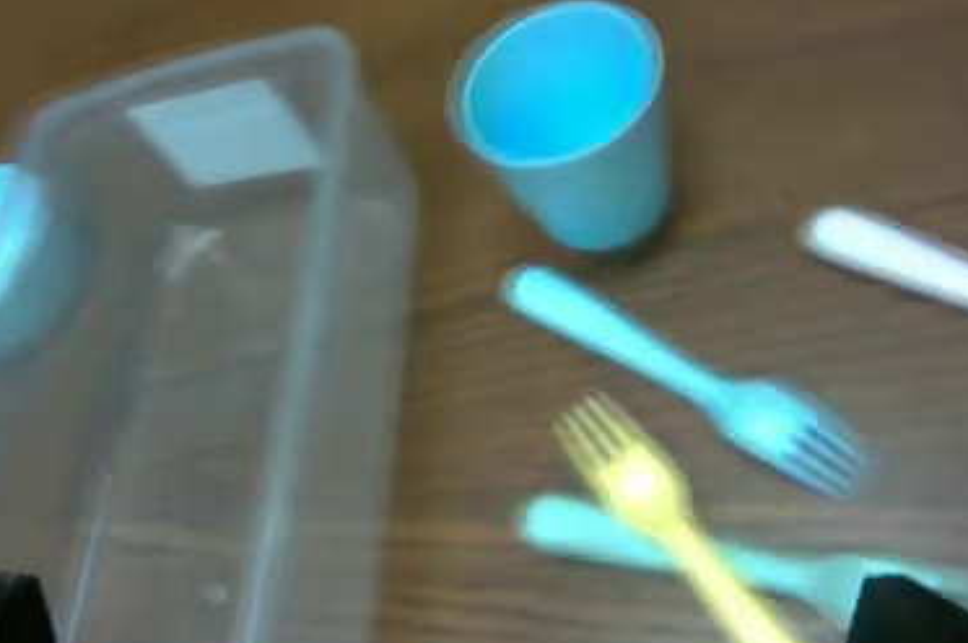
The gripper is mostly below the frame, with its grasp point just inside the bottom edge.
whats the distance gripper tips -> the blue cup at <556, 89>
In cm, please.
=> 28.3 cm away.
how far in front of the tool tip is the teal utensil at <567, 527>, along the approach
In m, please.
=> 0.181 m or so.
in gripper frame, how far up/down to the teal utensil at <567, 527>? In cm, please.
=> Shift 13.1 cm down.
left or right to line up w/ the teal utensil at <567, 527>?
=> My answer: right.
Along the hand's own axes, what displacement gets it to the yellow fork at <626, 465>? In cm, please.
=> The gripper should go 6.8 cm to the right, 10.7 cm down and 18.6 cm forward.
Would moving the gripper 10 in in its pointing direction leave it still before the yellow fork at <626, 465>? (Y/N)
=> N.
